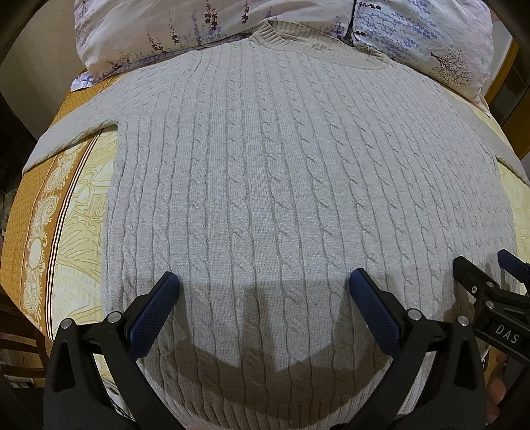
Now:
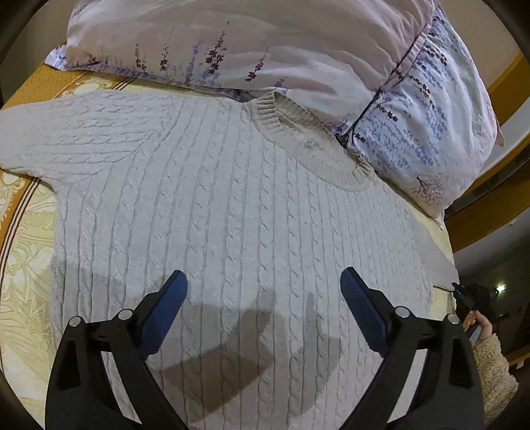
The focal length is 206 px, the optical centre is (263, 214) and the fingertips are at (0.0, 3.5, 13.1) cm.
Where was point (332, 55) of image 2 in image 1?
out of view
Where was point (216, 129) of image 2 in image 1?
[233, 56]
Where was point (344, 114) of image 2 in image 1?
[334, 17]
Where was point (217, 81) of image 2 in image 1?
[222, 32]
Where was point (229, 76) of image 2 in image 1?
[229, 25]
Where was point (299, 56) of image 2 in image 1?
out of view
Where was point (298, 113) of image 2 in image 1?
[295, 28]
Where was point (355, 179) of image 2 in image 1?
[370, 63]
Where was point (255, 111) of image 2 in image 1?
[260, 38]
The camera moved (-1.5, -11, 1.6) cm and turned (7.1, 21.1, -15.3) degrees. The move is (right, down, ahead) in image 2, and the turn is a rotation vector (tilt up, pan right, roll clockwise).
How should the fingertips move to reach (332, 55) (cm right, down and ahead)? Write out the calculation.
Same point in image 1: out of view, so can't triangulate
Depth ≈ 19.0 cm
Right of the camera ≈ 8.7 cm
Down from the camera ≈ -20.0 cm
Offset = (right, down, depth) - fingertips = (8.7, -20.0, 19.0) - (0.0, 3.5, 13.1) = (8.7, -23.5, 5.9) cm
Between the fingers? no
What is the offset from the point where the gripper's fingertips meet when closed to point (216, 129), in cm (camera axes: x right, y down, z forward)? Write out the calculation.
Same point in image 1: (233, 56)
Lens distortion: too large to triangulate
Depth ≈ 21.1 cm
Right of the camera ≈ -5.2 cm
Down from the camera ≈ -9.5 cm
Offset = (right, down, depth) - fingertips = (-5.2, -9.5, 21.1) - (0.0, 3.5, 13.1) = (-5.2, -13.0, 8.0) cm
Between the fingers? no
